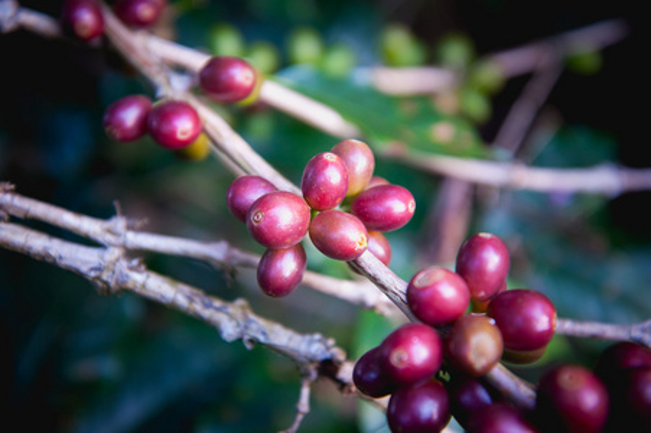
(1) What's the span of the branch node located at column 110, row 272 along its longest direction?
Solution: 1.1 centimeters
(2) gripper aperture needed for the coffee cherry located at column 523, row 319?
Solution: 1.3 centimeters
